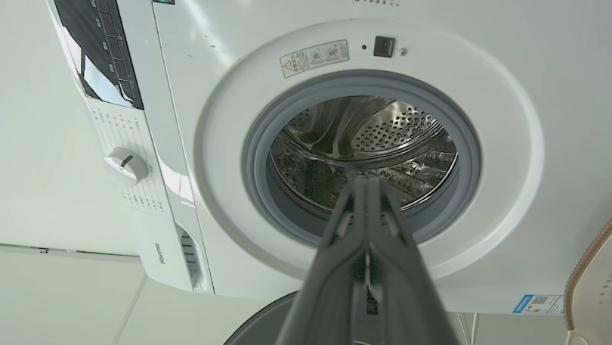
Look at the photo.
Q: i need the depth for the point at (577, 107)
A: 0.408 metres
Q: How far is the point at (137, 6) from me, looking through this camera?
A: 0.407 metres
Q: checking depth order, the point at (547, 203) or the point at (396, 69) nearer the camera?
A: the point at (396, 69)
